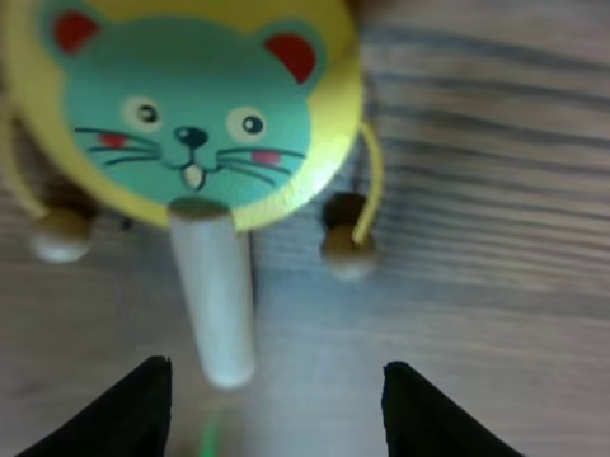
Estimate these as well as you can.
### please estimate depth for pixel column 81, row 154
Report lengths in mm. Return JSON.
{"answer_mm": 66}

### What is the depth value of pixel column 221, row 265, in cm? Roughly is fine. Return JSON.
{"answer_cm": 8}

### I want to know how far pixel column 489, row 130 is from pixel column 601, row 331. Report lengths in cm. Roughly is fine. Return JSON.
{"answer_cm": 9}

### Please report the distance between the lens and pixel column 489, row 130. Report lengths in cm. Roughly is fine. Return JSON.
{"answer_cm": 7}

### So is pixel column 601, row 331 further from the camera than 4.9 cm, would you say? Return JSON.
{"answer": true}

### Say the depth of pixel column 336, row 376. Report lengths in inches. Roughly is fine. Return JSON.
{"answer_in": 6}

